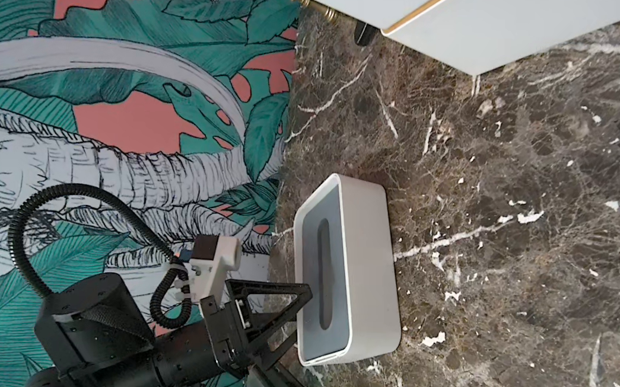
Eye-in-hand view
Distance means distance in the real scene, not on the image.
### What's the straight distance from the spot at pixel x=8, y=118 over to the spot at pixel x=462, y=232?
approximately 26.1 inches

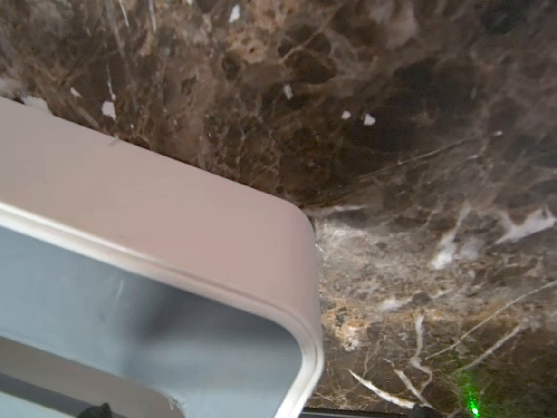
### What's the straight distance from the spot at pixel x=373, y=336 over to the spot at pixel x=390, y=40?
approximately 4.7 inches

